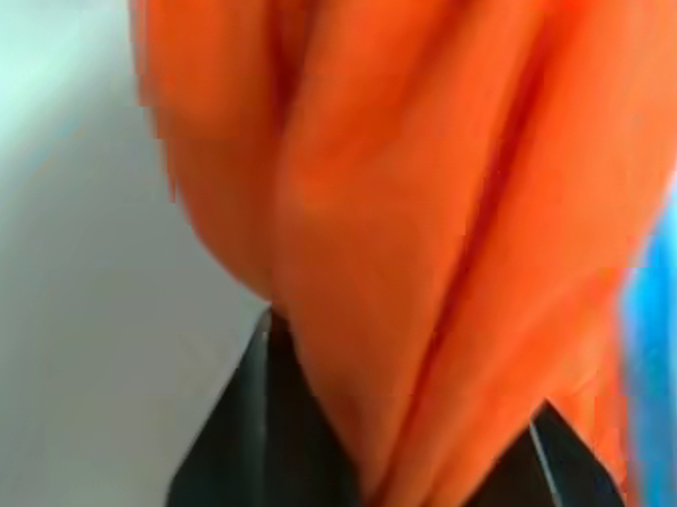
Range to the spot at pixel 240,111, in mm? About 72 millimetres.
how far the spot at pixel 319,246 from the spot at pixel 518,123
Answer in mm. That's roughly 18 millimetres.
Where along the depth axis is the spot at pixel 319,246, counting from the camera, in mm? Looks like 62 millimetres.
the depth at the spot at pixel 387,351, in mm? Approximately 61 millimetres.
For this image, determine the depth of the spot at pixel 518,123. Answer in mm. Maybe 62 millimetres.
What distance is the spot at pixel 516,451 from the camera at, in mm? About 63 millimetres.
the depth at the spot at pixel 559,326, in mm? 64 millimetres or so.
